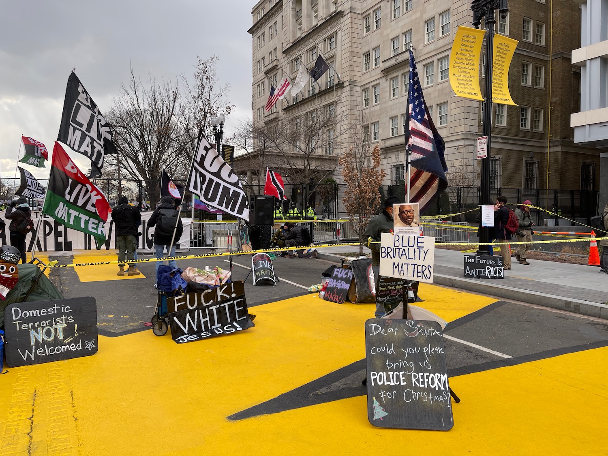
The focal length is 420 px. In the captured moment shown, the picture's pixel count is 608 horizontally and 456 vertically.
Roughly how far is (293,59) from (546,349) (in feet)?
152

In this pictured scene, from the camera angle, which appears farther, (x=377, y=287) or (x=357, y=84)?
(x=357, y=84)

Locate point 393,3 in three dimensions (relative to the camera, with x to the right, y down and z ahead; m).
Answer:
(7.31, -18.31, 34.53)

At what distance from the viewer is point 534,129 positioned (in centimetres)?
3247

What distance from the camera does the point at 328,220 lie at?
20.2 m

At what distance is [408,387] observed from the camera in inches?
147

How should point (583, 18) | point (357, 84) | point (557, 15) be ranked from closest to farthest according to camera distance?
point (583, 18)
point (557, 15)
point (357, 84)

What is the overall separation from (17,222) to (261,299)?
6.97 metres

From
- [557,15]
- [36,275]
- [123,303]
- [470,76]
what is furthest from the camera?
[557,15]

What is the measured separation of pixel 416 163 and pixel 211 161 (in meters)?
3.18

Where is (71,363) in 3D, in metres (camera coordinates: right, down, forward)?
(-2.73, 1.59, 4.98)

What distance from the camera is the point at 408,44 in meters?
32.3

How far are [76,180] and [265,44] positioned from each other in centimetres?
5386

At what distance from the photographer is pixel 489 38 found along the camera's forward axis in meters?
11.7

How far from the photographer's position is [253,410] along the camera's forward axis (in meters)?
3.88

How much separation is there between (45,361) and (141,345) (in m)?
1.11

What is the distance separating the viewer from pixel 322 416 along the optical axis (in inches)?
149

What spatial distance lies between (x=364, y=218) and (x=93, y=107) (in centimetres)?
1059

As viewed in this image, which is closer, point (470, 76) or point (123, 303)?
point (123, 303)

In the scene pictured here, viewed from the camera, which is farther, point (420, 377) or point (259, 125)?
point (259, 125)

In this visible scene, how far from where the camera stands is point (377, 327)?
3.97m

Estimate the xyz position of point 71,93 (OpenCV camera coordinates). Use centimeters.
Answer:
(-365, -212, 667)

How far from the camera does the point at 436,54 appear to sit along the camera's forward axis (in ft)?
99.3
